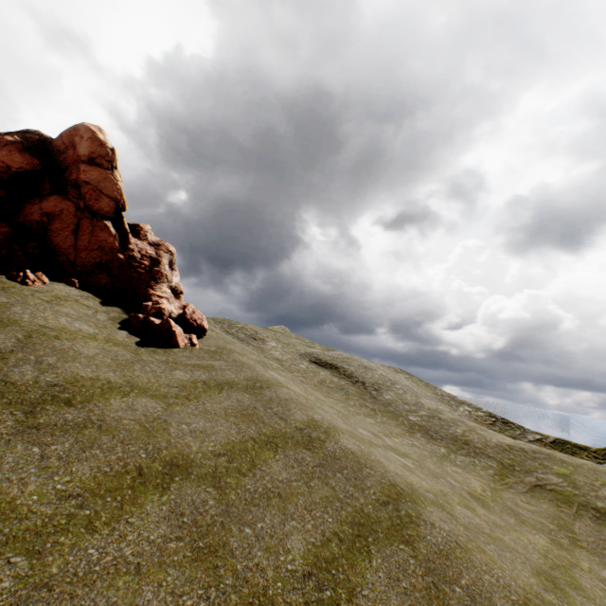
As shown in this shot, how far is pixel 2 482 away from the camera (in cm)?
508

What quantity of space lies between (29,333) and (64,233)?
7.08m

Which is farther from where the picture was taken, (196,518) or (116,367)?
(116,367)

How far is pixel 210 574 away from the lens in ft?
16.2

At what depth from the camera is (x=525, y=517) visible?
562 inches

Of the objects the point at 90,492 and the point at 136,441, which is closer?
the point at 90,492

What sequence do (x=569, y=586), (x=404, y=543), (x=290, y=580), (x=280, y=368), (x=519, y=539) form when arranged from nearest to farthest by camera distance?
1. (x=290, y=580)
2. (x=404, y=543)
3. (x=569, y=586)
4. (x=519, y=539)
5. (x=280, y=368)

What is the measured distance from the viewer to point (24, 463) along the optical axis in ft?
18.1

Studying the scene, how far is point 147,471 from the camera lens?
6.31 m

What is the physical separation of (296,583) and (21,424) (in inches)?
243

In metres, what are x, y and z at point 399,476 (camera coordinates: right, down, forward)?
(2.99, 5.40, 9.41)

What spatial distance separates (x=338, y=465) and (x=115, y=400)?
6.24 meters

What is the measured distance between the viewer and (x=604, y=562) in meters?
12.3

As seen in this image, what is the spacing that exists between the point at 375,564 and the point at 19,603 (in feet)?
18.4

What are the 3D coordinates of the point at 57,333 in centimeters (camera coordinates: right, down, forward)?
(-775, 97, 955)

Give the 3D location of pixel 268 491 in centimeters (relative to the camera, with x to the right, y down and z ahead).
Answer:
(-79, 429, 689)

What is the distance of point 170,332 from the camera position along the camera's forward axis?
41.7 feet

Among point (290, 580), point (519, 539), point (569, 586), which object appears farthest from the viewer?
point (519, 539)

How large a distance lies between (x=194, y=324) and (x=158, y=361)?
3.48 metres

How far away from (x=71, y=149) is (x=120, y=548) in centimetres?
1754

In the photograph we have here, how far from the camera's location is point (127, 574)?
4.55 meters

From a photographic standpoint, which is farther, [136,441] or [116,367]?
[116,367]

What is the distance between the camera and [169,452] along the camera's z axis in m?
6.95
